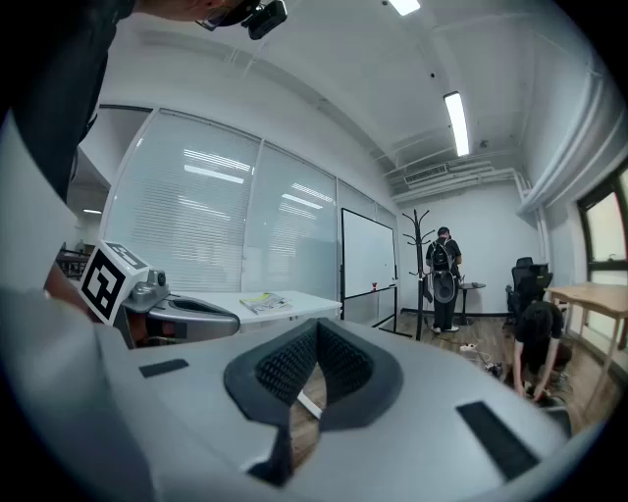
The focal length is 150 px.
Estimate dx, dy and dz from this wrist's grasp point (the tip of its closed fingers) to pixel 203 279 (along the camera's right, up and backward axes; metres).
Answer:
(-0.808, -0.185, -0.798)

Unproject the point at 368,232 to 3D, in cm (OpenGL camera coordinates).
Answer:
(60.0, 16.5, -165.5)

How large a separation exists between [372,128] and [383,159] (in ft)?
2.899

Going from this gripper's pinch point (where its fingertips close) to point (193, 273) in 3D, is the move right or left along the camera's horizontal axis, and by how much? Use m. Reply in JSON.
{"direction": "left", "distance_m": 0.863}

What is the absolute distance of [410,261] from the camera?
9.724 ft

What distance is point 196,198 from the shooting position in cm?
91.4

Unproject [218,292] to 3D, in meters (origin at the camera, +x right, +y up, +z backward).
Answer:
(-0.722, -0.336, -0.947)

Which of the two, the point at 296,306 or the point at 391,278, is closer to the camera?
the point at 296,306

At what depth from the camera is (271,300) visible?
2.399 ft

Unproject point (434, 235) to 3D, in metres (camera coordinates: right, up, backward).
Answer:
(2.502, 0.240, -2.662)

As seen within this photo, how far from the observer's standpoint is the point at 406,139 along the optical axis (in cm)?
208.8

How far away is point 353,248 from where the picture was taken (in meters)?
1.450

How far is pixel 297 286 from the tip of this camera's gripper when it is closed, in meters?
1.348

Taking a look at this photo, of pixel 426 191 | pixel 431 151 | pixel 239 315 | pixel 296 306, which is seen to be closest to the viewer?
pixel 239 315

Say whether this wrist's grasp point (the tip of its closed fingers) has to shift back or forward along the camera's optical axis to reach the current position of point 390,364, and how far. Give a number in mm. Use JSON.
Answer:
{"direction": "back", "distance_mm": 55}

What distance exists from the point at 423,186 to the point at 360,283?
8.843 ft

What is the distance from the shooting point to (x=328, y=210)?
1768mm

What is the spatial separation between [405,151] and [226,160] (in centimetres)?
306.5

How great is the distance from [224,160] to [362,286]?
5.848ft

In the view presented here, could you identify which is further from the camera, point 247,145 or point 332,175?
point 332,175

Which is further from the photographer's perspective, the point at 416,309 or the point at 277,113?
the point at 416,309

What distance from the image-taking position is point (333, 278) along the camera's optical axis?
67.05 inches

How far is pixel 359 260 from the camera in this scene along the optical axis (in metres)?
1.490

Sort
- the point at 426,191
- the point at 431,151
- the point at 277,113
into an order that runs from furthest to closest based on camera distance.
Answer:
the point at 426,191 > the point at 431,151 > the point at 277,113

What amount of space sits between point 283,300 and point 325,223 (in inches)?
46.13

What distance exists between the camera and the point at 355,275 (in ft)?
4.651

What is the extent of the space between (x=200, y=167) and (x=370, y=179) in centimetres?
262.4
